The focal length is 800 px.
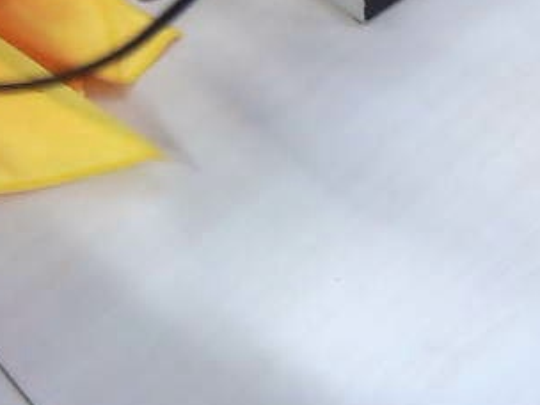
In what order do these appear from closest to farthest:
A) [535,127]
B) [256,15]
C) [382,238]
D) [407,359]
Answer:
[407,359] < [382,238] < [535,127] < [256,15]

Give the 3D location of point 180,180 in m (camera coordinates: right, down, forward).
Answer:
(-0.055, -0.014, 0.517)

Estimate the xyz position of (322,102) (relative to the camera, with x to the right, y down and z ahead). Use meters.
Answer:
(0.035, -0.069, 0.548)

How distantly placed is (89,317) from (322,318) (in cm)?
12.8

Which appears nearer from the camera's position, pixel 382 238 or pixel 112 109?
pixel 382 238

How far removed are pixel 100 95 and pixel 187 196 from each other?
10.0cm

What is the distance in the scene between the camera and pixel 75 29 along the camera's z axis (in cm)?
57.3

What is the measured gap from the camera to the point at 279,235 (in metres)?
0.494

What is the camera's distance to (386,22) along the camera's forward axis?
58.8cm

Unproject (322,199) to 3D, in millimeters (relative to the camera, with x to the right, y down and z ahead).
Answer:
(33, -2, 507)

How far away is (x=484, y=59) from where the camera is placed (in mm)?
568

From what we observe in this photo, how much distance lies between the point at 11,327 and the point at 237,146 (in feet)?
0.548

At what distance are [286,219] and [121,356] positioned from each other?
0.122 meters

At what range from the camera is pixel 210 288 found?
0.477m

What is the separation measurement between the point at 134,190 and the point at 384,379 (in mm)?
191

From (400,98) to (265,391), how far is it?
22.2 cm

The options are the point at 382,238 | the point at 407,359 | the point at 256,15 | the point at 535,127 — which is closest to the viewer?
the point at 407,359

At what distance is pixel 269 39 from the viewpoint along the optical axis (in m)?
0.579

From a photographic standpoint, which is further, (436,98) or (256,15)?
(256,15)

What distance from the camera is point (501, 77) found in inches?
22.04

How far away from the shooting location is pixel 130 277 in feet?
1.582

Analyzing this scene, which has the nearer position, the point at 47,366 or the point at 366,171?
the point at 47,366

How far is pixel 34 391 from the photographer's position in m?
0.449
